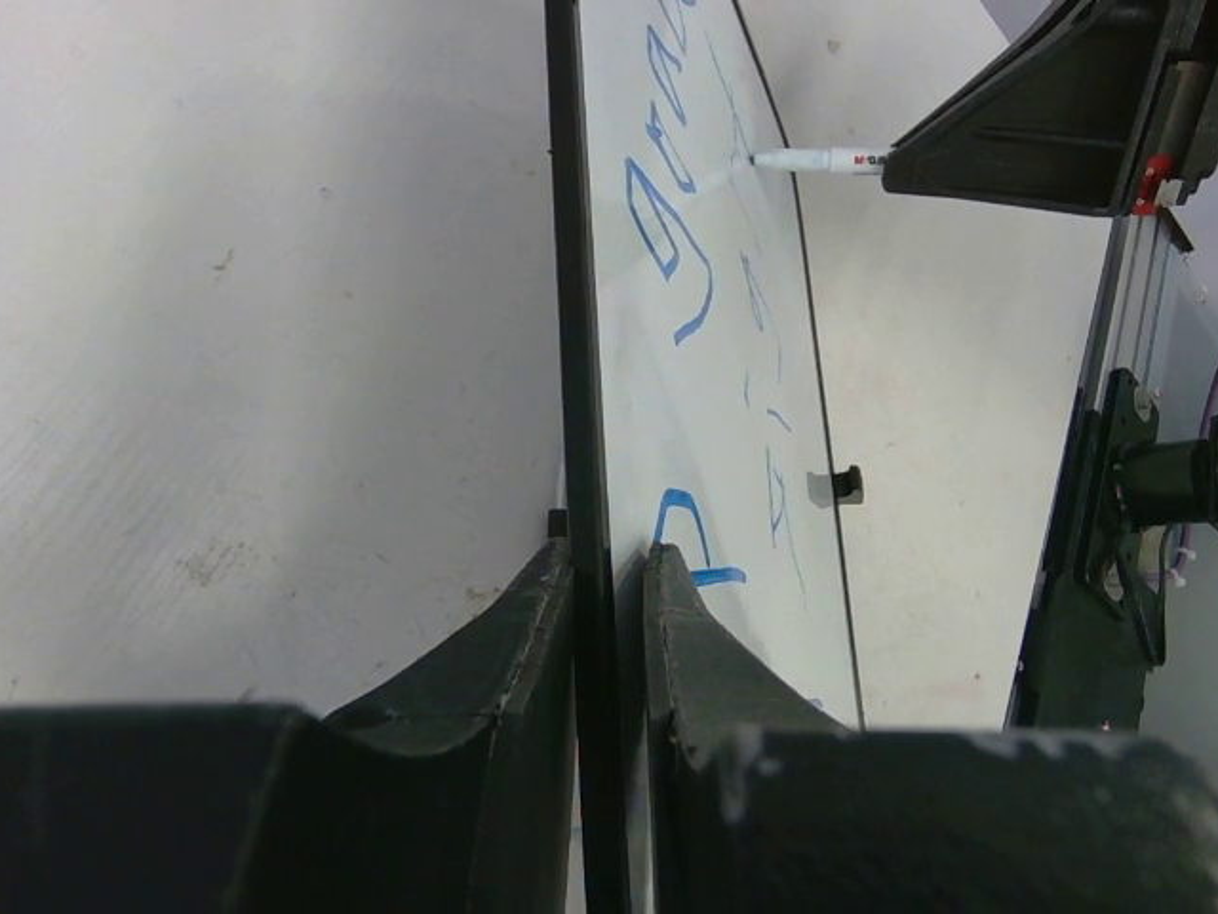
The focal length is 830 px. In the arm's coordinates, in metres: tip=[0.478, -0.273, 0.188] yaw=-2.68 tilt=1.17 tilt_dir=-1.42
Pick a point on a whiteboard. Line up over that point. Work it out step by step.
Whiteboard: pixel (703, 313)
Going straight down, the gripper lands at: (339, 588)
Offset right in the picture ≈ 0.056 m
Offset up in the picture ≈ 0.073 m
Picture right, in the arm's axes = (cos(yaw), sin(yaw)) = (cos(-2.68), sin(-2.68)) = (-0.895, -0.445)
Picture up, in the arm's axes = (-sin(yaw), cos(yaw)) = (0.445, -0.895)
Move = offset right × picture right + offset up × picture up = 0.056 × (-0.895, -0.445) + 0.073 × (0.445, -0.895) = (-0.018, -0.090) m
New position = tip + move = (0.478, -0.273) + (-0.018, -0.090) = (0.460, -0.363) m
Length of the move = √((-0.018)² + (-0.090)²) = 0.092 m
Lined up already (within 0.02 m)? 0.092 ≥ 0.02, so no
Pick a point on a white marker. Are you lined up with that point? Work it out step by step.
White marker: pixel (771, 157)
Going straight down, the gripper lands at: (339, 588)
Offset right in the picture ≈ 0.121 m
Offset up in the picture ≈ 0.162 m
Picture right, in the arm's axes = (cos(yaw), sin(yaw)) = (cos(-2.68), sin(-2.68)) = (-0.895, -0.445)
Picture up, in the arm's axes = (-sin(yaw), cos(yaw)) = (0.445, -0.895)
Move = offset right × picture right + offset up × picture up = 0.121 × (-0.895, -0.445) + 0.162 × (0.445, -0.895) = (-0.036, -0.199) m
New position = tip + move = (0.478, -0.273) + (-0.036, -0.199) = (0.442, -0.472) m
Length of the move = √((-0.036)² + (-0.199)²) = 0.202 m
Lined up (within 0.02 m)? 0.202 ≥ 0.02, so no
